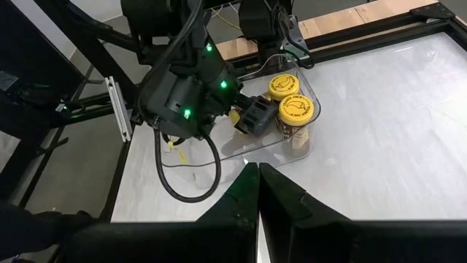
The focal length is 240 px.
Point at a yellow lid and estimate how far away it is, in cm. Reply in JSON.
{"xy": [295, 106], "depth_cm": 34.9}
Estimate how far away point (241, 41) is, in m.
0.669
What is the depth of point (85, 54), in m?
0.485
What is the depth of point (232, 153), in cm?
45.4
